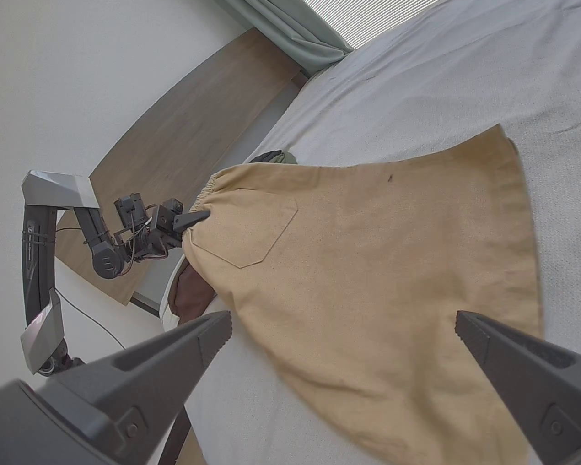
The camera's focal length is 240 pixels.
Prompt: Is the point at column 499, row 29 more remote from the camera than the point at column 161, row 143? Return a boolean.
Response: False

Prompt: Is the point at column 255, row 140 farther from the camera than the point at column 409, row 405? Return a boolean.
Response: True

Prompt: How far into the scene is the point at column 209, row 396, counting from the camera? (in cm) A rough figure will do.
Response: 32 centimetres

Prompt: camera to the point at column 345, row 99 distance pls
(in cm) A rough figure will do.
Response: 56 centimetres

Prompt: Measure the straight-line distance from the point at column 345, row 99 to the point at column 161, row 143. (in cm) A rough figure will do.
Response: 78 centimetres

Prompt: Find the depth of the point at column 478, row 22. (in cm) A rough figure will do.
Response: 27 centimetres

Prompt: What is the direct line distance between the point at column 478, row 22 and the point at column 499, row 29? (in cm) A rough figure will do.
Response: 11 centimetres

